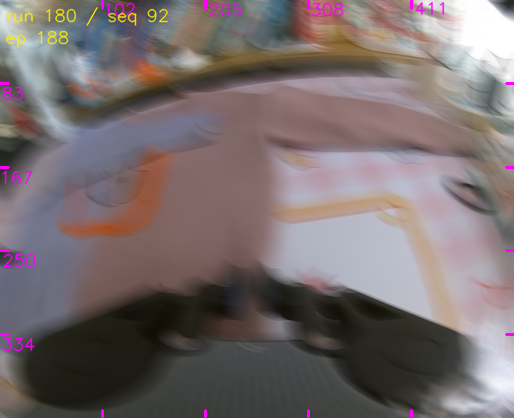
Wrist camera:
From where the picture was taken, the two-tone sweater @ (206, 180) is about 22.2 cm away.
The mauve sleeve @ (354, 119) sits 24.7 cm from the camera.
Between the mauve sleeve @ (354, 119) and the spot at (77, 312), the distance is 33.7 cm.
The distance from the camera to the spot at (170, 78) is 40.5 cm.
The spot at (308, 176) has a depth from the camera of 22.2 cm.
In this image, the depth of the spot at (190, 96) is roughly 35.2 cm.
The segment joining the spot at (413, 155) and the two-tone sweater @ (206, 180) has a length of 22.9 cm.
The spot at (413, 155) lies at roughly 21.9 cm from the camera.
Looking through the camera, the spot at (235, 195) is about 20.5 cm away.
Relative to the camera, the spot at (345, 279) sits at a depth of 15.7 cm.
